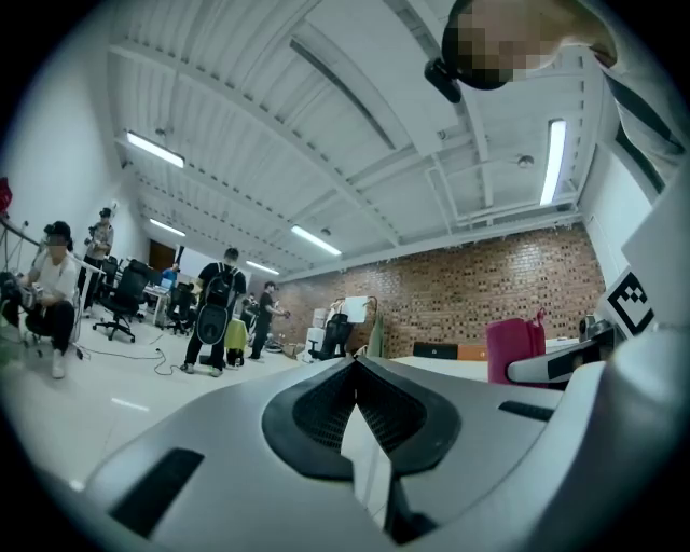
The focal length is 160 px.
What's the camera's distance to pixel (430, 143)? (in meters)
1.233
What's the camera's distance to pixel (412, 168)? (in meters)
1.882
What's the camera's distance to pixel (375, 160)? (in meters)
1.848
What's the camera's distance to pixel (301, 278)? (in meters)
5.534
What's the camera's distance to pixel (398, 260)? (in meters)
3.264
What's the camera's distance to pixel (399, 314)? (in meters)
2.831
